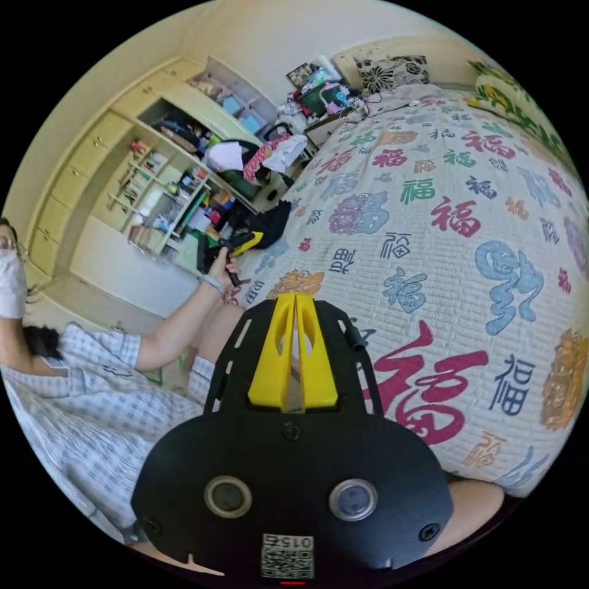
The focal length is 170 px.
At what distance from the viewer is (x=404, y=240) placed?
282mm

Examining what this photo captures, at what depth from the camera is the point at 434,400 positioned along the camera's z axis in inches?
6.46

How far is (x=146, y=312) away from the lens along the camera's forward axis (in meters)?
2.004

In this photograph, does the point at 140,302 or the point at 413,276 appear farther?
the point at 140,302

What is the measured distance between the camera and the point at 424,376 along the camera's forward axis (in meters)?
0.187

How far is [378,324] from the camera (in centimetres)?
26.5

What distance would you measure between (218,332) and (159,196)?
2.322 metres

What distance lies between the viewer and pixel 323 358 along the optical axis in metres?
0.074

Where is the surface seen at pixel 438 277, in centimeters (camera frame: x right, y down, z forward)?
(23.7, -3.6, 21.9)

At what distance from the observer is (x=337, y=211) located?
0.441 metres

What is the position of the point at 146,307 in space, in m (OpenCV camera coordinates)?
(-2.078, 0.103, 1.953)

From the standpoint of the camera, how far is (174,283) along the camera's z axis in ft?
7.011

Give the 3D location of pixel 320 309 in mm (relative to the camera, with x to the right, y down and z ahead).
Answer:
(17, 6, 102)

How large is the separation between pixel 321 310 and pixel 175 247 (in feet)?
6.817

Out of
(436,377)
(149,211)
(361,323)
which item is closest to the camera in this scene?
(436,377)

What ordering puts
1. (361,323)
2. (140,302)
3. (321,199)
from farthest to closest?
1. (140,302)
2. (321,199)
3. (361,323)

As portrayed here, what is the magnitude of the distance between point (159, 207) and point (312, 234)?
2229mm

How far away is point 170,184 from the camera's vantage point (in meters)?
1.561

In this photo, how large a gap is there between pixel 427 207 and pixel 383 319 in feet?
0.861

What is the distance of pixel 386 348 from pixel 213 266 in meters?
0.442

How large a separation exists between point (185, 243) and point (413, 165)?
6.665ft

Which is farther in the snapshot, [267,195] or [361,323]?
[267,195]
